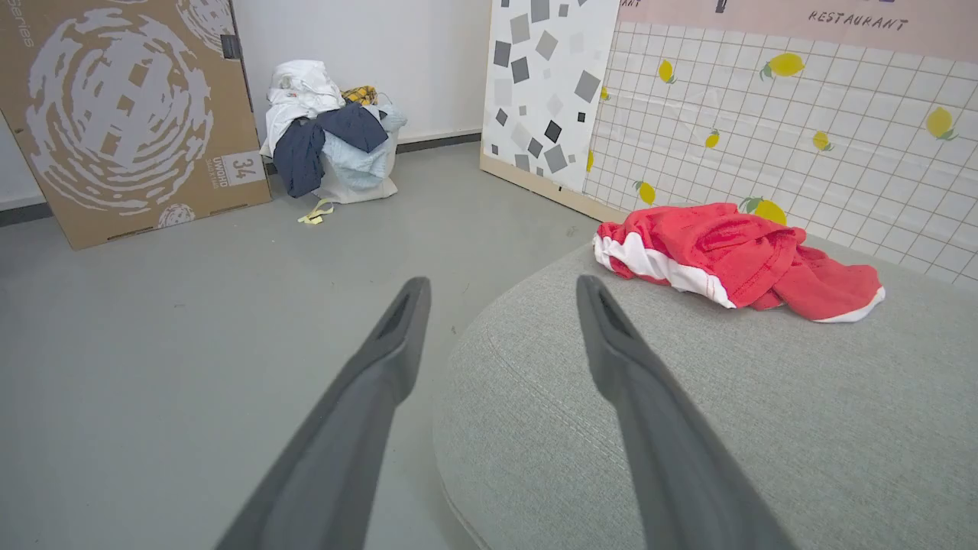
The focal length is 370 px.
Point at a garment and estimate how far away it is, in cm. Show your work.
Location: (707, 249)
Edges: (619, 223), (881, 300)
Size in pixels = √((881 − 619)² + (300 − 223)²) = 273 px
Real size ≈ 25.5 cm
Distance = focal length × real size ÷ size in pixels = 370 × 25.5 ÷ 273 = 34.6 cm
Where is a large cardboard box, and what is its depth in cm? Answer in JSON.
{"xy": [127, 109], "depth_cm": 92.6}
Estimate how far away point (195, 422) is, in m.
0.60
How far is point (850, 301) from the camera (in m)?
0.32
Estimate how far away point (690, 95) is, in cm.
98.4
